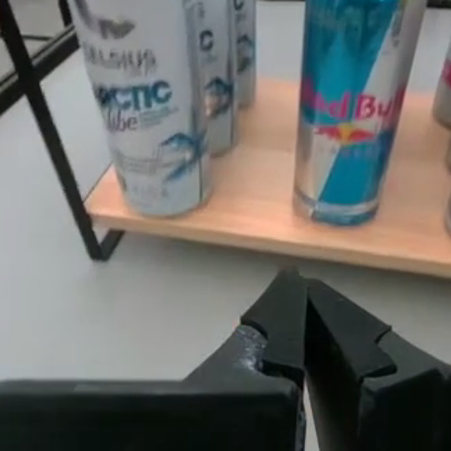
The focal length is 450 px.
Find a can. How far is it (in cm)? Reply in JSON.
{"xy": [364, 6], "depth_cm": 18.4}
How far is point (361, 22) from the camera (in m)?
0.19
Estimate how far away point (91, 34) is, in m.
0.20
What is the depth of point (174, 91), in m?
0.23
